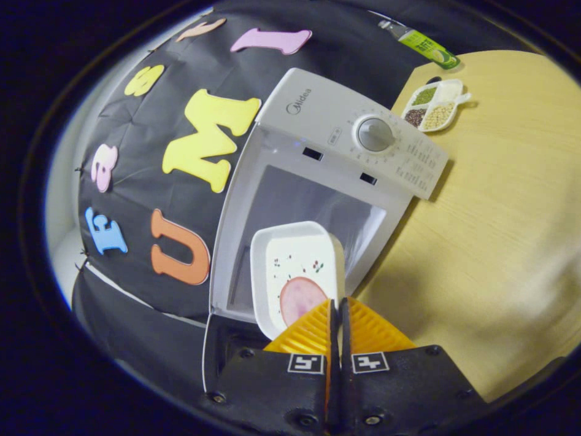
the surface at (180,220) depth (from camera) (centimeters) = 66
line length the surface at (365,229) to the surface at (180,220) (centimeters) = 65
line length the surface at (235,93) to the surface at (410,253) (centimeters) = 71
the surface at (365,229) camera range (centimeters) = 30
